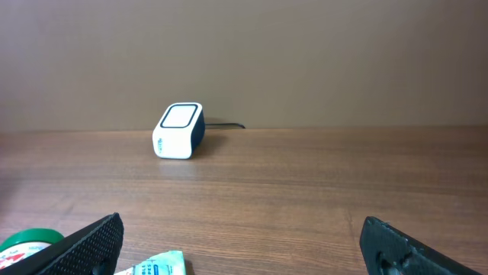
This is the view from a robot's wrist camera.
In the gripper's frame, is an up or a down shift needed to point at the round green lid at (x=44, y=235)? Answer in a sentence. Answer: To aim directly at the round green lid at (x=44, y=235), the end effector must shift, in its own frame, down.
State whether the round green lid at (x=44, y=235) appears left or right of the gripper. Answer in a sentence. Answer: Aligning the TCP with the round green lid at (x=44, y=235) requires a shift to the left.
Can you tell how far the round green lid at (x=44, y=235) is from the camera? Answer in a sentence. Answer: The round green lid at (x=44, y=235) appears at a camera distance of 27.4 centimeters.
